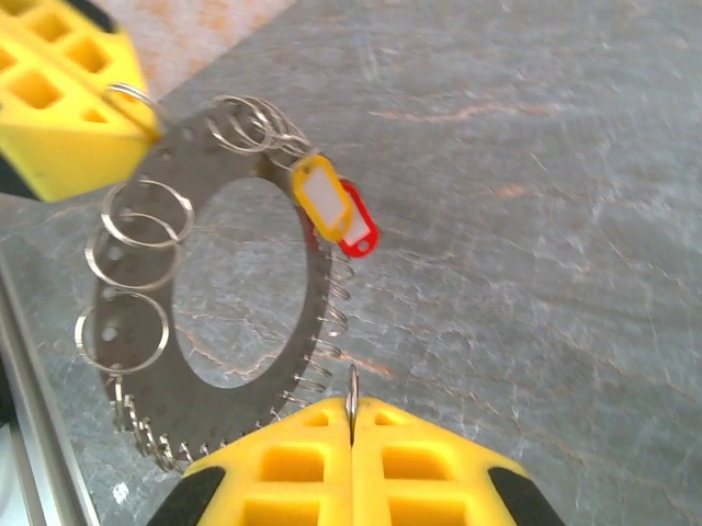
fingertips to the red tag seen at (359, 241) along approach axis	12 centimetres
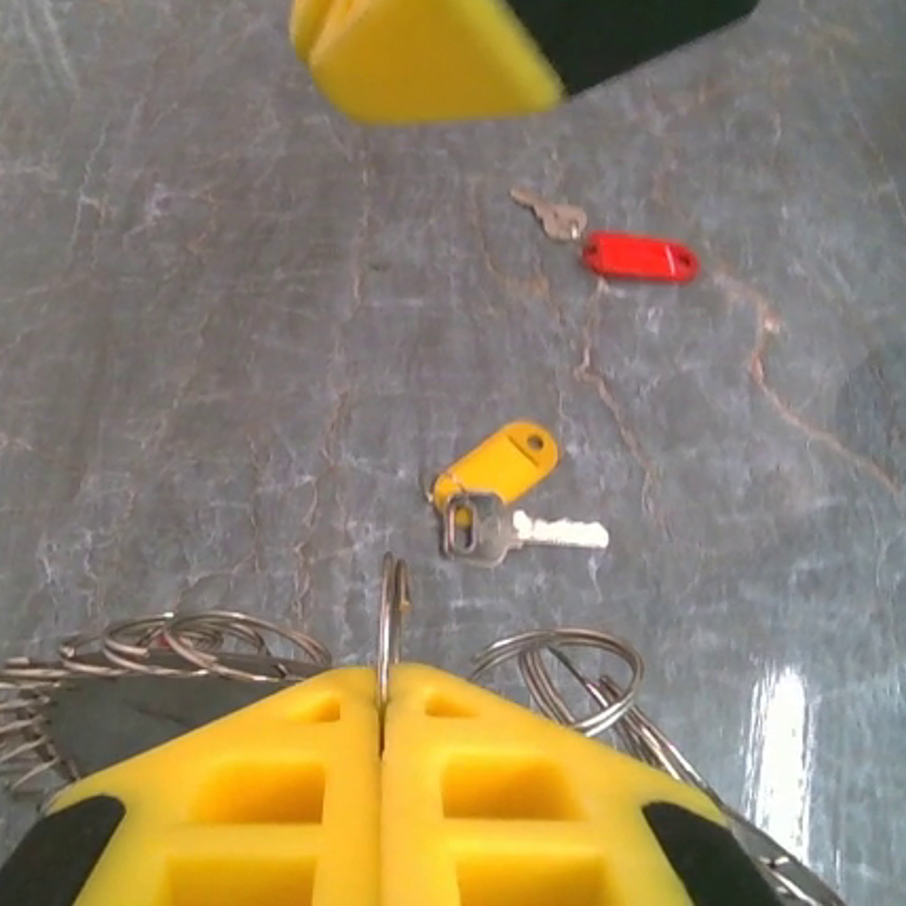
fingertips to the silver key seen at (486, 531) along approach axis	15 centimetres
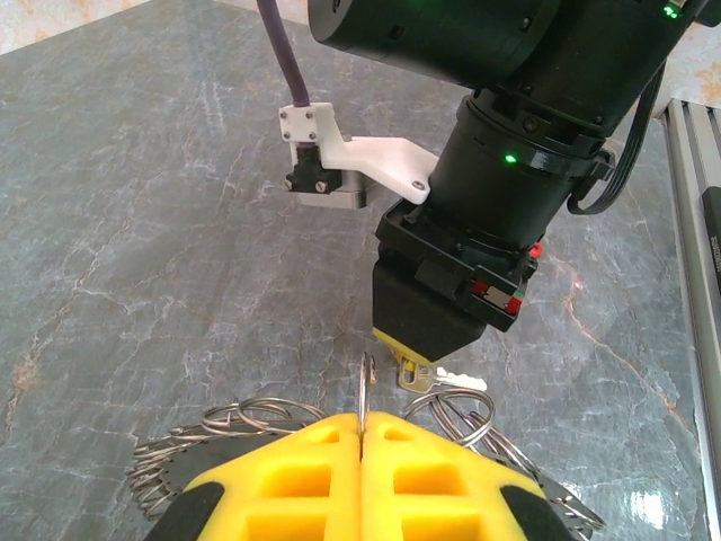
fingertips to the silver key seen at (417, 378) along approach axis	14 centimetres
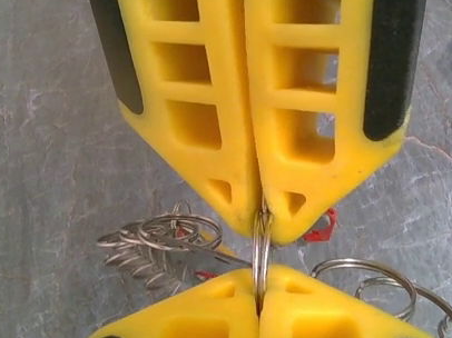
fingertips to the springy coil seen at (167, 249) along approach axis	14 centimetres
